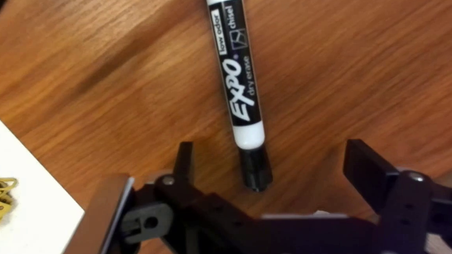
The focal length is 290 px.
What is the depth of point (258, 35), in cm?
15.1
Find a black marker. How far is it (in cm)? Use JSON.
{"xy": [240, 82], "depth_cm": 14.5}
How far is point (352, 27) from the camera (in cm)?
15.0
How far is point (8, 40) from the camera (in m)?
0.15
